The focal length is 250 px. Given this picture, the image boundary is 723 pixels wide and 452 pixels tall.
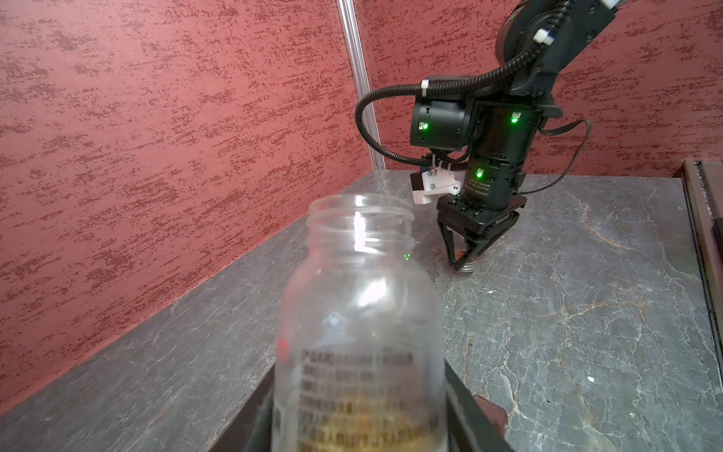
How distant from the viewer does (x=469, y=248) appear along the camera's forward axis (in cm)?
32.5

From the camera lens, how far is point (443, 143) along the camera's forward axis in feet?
0.917

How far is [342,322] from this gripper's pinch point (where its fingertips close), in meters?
0.045

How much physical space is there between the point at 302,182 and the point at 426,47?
47.8 cm

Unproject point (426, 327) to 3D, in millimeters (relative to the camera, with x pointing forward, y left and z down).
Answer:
(65, -17, 25)

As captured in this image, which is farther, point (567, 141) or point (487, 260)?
point (567, 141)

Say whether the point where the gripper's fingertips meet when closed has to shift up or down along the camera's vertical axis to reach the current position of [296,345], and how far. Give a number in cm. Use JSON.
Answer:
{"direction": "up", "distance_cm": 2.3}

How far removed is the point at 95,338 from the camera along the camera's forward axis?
475mm

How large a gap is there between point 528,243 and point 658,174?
366 mm

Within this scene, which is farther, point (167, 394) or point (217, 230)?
point (217, 230)

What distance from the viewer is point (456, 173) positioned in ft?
1.147

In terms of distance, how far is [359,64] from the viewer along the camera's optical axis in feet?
2.654

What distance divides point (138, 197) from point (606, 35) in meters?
0.915

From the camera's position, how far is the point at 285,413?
0.061 metres

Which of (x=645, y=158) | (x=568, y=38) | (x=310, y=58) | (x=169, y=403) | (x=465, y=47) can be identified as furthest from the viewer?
(x=310, y=58)

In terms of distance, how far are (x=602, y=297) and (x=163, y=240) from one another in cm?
72.6

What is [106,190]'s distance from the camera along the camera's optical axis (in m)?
0.450

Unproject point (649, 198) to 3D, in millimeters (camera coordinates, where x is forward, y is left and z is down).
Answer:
(419, -479, -40)

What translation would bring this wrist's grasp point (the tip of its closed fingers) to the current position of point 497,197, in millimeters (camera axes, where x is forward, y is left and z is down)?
(193, -158, -79)

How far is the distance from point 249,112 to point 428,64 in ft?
1.588

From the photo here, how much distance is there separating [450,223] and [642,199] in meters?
0.372

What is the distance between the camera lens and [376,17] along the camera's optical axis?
0.724 m

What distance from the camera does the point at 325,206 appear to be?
7.1 cm

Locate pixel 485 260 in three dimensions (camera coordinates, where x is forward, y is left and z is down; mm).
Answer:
(399, -199, 53)

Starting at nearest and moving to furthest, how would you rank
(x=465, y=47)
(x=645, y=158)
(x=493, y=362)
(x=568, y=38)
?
(x=568, y=38) < (x=493, y=362) < (x=645, y=158) < (x=465, y=47)

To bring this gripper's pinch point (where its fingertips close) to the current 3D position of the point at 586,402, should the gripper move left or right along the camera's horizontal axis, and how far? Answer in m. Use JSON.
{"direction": "right", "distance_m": 0.200}

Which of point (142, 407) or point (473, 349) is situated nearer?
point (473, 349)
